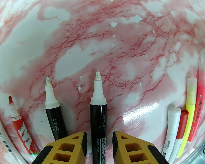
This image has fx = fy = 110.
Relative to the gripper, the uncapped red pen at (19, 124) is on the left.
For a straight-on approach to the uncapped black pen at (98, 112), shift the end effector 0 cm right and 2 cm up.
